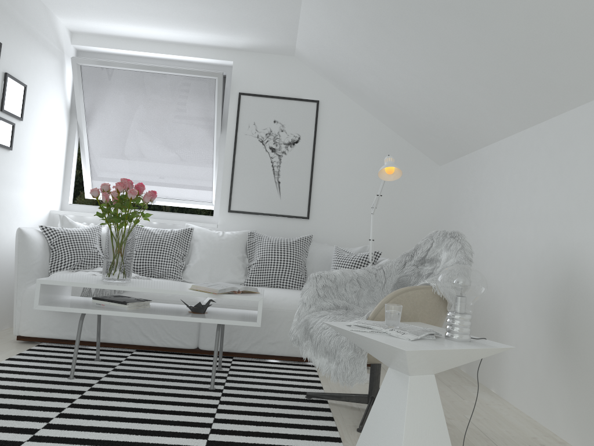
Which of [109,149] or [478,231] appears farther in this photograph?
[109,149]

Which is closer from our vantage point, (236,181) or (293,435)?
(293,435)

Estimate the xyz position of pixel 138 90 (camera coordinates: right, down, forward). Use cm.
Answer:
(-140, -117, 455)

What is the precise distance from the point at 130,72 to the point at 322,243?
2.24 meters

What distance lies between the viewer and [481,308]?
3509 millimetres

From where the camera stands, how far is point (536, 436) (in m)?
2.47

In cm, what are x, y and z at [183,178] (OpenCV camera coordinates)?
(-110, -43, 495)

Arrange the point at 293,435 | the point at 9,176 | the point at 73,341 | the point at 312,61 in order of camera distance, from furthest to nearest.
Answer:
1. the point at 312,61
2. the point at 9,176
3. the point at 73,341
4. the point at 293,435

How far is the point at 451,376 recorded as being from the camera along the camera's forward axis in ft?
11.6

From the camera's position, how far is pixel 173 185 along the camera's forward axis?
499 cm

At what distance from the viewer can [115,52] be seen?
4.64 meters

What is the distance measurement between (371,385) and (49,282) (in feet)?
5.84

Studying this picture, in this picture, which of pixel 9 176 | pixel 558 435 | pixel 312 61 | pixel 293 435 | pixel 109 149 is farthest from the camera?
pixel 109 149

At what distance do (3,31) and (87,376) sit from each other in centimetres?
235

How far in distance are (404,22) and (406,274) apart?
143 cm

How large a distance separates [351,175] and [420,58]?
62.0 inches

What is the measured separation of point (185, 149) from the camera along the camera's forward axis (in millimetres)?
4814

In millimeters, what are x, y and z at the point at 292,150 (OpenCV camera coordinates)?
(-44, -645, 4596)

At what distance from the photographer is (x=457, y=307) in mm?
1883

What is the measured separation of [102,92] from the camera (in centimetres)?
456

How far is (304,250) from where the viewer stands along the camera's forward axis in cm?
412

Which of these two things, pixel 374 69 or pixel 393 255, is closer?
pixel 374 69

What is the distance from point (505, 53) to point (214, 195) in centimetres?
310
